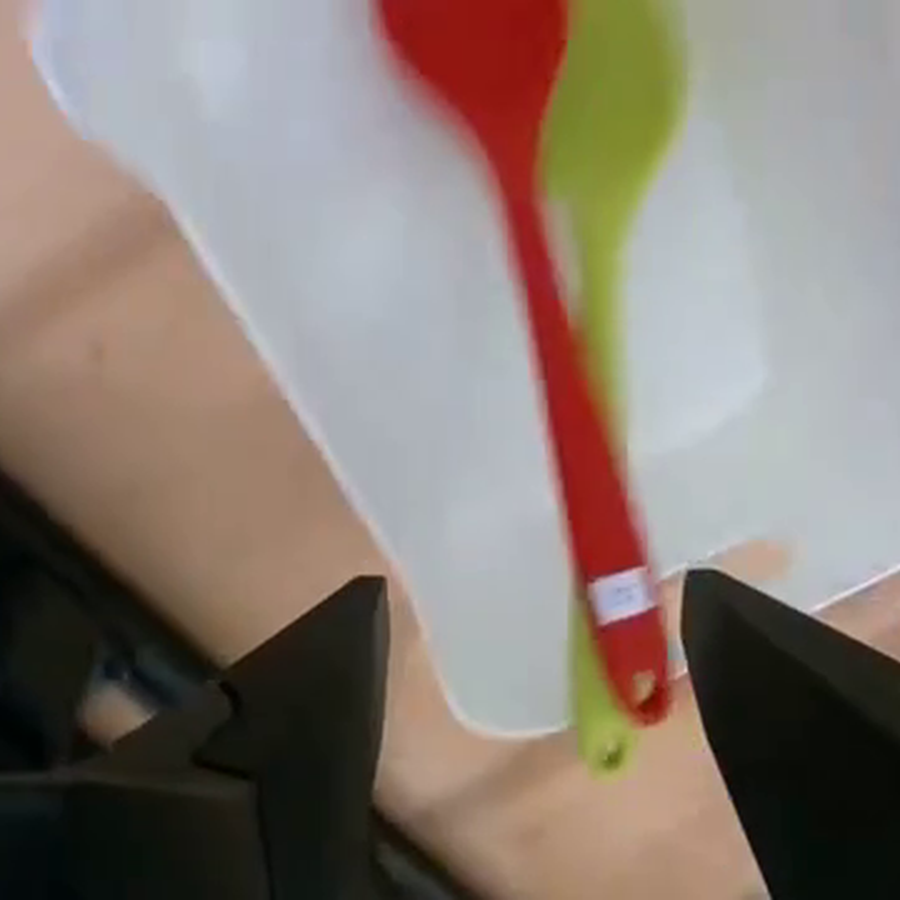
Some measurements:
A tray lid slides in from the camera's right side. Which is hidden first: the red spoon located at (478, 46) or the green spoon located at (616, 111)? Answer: the green spoon
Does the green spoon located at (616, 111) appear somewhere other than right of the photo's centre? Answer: no
